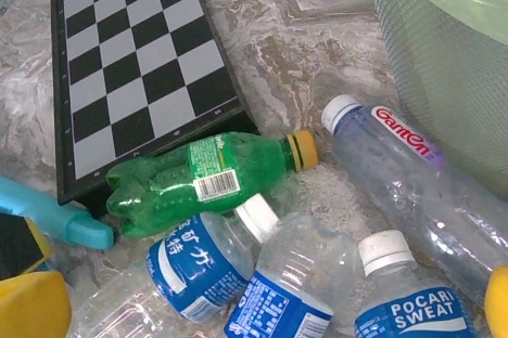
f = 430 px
The arm must reach the green bottle at (213,173), starting from the white cap at (382,249); which direction across the image is that, right or left? -> left
To move the white cap at (382,249) toward the frame edge it is already nearest, should the wrist yaw left or right? -> left
Working up from the photo's lower edge, would the green bottle at (213,173) be met later than the white cap at (382,249)? -> yes
Is 'go right' good advice for getting the gripper to the green bottle at (213,173), judging by the camera view? -> no
In image coordinates where y increases downward, which object has the smaller y value: the green bottle at (213,173) or the white cap at (382,249)? -> the green bottle
If the robot was trying to centre the checkered board at (143,75), did its aim overshoot to the right? -> yes
